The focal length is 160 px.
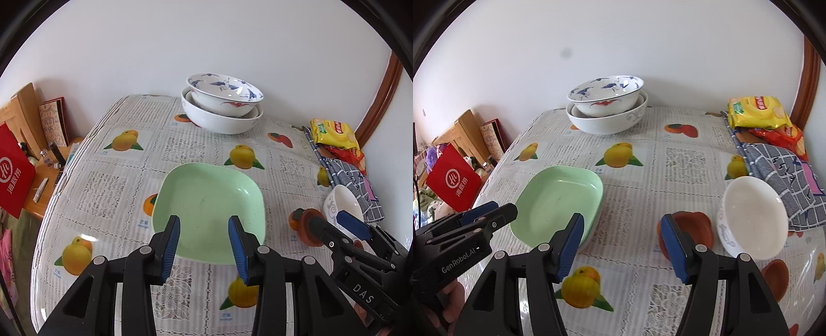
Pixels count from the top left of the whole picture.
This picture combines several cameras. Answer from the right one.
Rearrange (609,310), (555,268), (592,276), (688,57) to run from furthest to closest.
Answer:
(688,57), (592,276), (609,310), (555,268)

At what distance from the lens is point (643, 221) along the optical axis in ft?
0.733

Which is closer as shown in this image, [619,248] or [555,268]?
[555,268]

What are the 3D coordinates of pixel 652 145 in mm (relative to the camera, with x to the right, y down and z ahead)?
(62, -63, 317)

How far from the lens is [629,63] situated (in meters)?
0.363

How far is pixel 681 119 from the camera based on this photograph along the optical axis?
38.0cm

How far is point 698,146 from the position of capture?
12.07 inches

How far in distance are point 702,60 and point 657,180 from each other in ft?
1.190

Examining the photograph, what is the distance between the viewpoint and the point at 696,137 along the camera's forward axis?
1.078ft

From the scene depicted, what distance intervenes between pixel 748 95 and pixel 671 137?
1.091 feet

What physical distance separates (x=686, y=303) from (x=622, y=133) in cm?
34.7

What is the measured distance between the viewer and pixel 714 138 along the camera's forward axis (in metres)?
0.325

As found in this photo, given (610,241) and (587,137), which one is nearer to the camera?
(610,241)

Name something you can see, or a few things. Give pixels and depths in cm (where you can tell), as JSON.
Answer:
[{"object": "small white bowl", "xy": [753, 220], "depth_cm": 19.0}, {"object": "checked grey cloth", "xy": [784, 178]}, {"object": "green plate", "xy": [557, 202], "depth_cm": 24.3}]

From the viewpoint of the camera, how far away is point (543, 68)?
388 millimetres

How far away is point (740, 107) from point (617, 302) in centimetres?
46.9

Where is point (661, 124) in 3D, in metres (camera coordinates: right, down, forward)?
(0.097, -0.127, 0.369)

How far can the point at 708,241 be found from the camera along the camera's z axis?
166 millimetres
